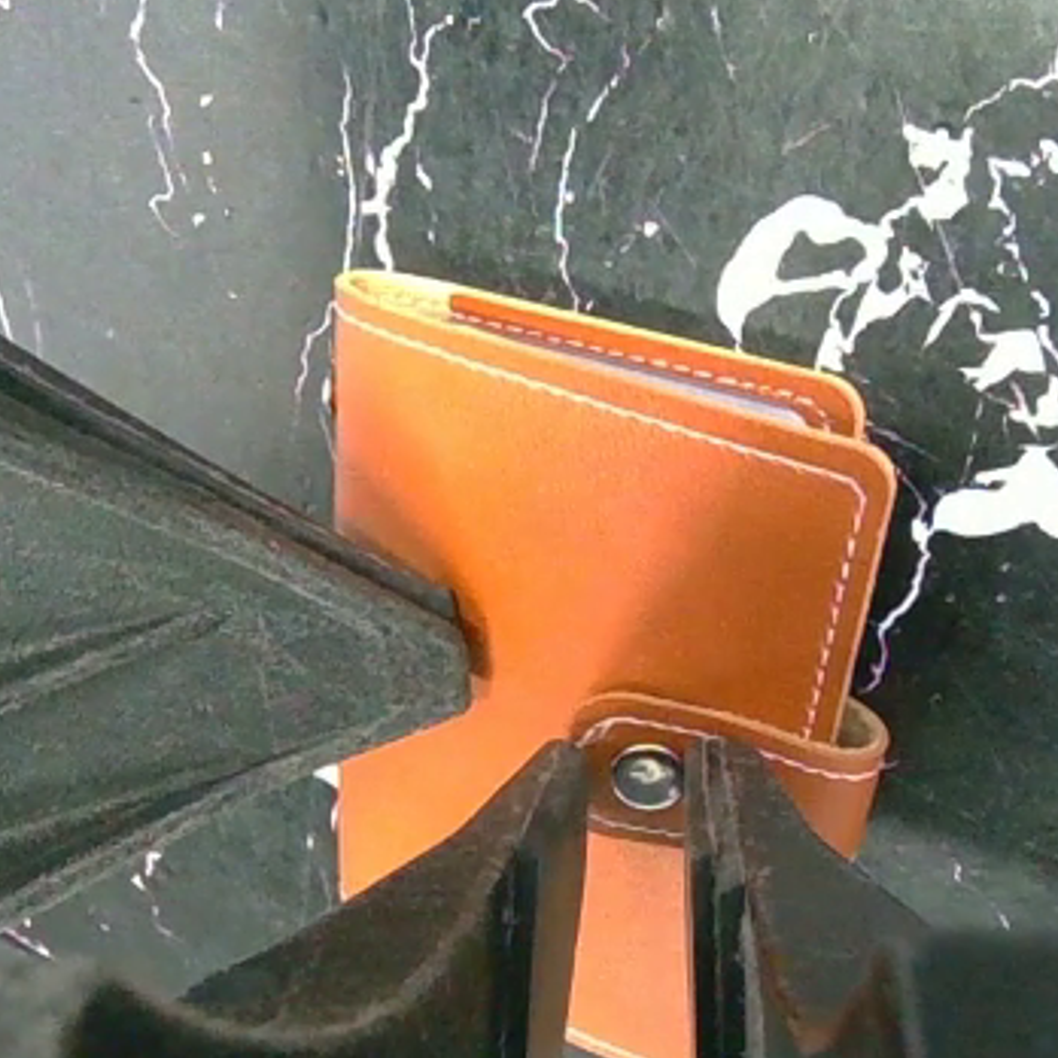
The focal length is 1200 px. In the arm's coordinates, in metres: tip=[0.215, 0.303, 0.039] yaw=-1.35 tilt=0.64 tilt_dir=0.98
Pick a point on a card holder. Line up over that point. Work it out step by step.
Card holder: pixel (646, 509)
Spot straight below the gripper: (638, 755)
Offset right in the picture ≈ 0.000 m
Offset up in the picture ≈ 0.031 m
Picture right, in the arm's axes = (cos(yaw), sin(yaw)) = (cos(-1.35), sin(-1.35)) = (0.219, -0.976)
Picture up, in the arm's axes = (-sin(yaw), cos(yaw)) = (0.976, 0.219)
Move = offset right × picture right + offset up × picture up = 0.000 × (0.219, -0.976) + 0.031 × (0.976, 0.219) = (0.030, 0.007) m
Target = tip + move = (0.215, 0.303) + (0.030, 0.007) = (0.245, 0.310) m
Distance to move = √(0.030² + 0.007²) = 0.031 m
Already lined up (within 0.02 m)? 0.031 ≥ 0.02, so no
